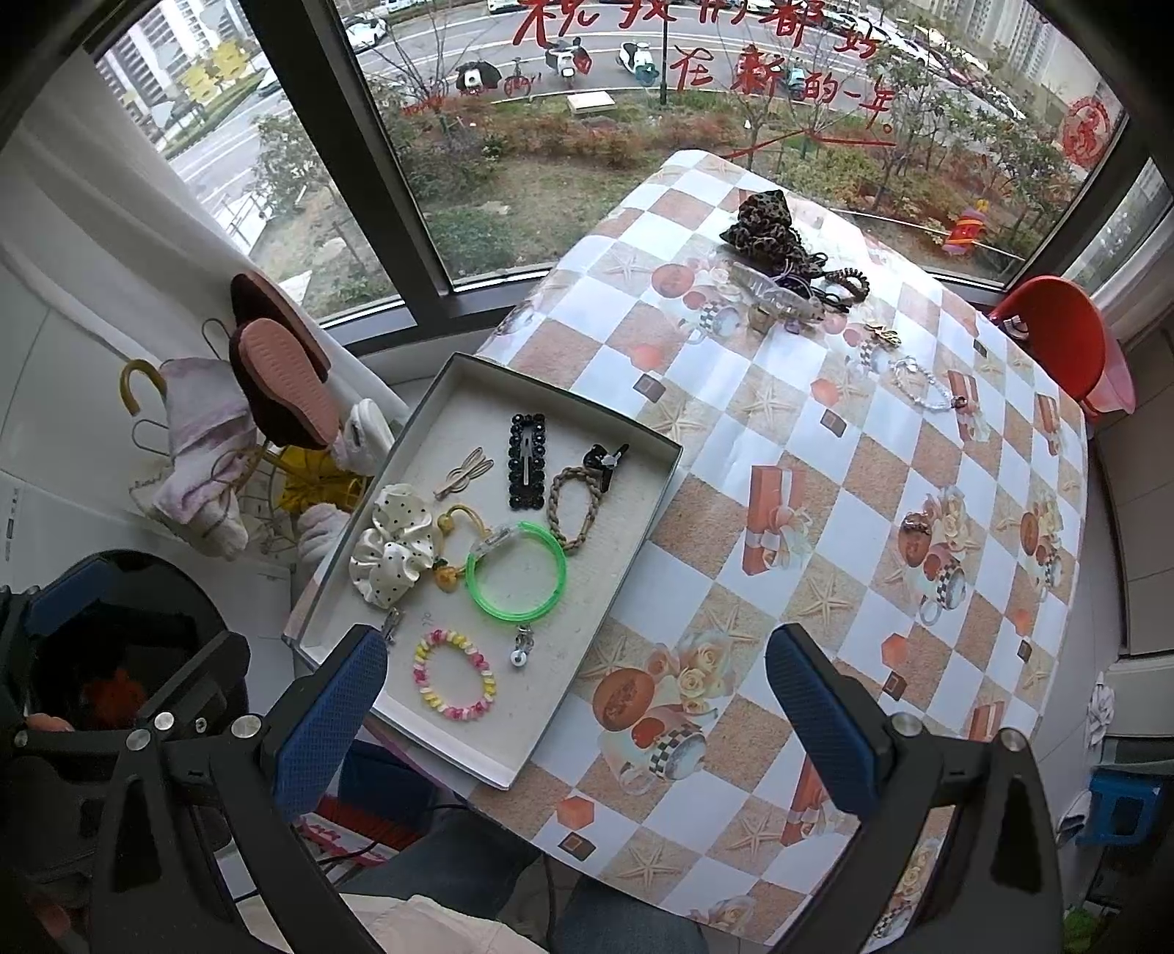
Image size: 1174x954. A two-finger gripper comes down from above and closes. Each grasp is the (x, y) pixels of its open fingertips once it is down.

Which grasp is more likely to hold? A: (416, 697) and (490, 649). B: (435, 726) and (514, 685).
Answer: A

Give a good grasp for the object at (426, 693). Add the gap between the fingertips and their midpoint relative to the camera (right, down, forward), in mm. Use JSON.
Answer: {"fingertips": [[434, 620], [471, 726]], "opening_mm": 90, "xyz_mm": [-97, 136, 328]}

